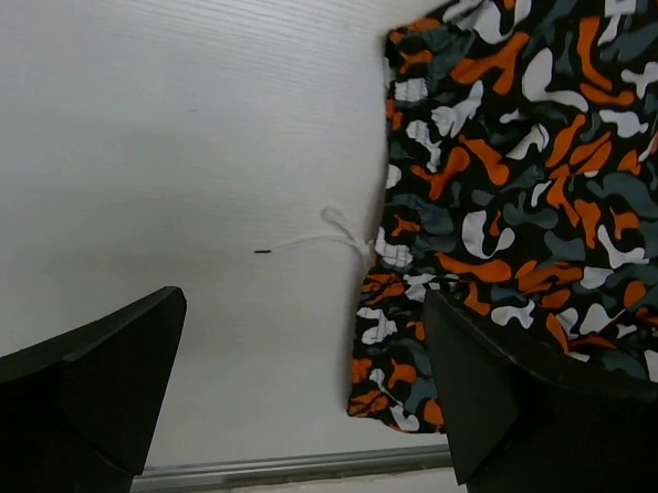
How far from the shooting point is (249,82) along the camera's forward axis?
0.930 feet

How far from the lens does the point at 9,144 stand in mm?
255

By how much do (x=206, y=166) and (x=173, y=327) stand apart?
0.17 m

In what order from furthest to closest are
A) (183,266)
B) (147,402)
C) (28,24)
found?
(183,266) → (28,24) → (147,402)

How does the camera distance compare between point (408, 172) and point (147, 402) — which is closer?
point (147, 402)

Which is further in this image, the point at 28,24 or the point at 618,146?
the point at 618,146

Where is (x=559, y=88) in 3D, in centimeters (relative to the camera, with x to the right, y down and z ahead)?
(16.8, -11.5, 31.8)

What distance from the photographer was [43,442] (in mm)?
73

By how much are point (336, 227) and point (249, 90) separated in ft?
0.39

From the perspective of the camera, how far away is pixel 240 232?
12.33 inches

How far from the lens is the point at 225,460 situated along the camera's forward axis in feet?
1.22

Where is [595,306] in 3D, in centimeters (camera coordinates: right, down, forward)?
(23.0, 5.2, 37.5)

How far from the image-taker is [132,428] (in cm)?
10.8

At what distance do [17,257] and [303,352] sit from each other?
22.0 centimetres

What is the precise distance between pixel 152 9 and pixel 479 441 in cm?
28.1

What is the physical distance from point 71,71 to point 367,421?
36.7 cm

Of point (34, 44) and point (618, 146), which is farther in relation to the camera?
point (618, 146)

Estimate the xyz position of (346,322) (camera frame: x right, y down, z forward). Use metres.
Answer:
(0.014, 0.064, 0.365)

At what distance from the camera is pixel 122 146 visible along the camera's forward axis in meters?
0.27

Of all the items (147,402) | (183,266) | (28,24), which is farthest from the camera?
(183,266)

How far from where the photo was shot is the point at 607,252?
34.4 centimetres

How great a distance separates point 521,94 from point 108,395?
326 mm

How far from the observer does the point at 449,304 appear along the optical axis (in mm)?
122
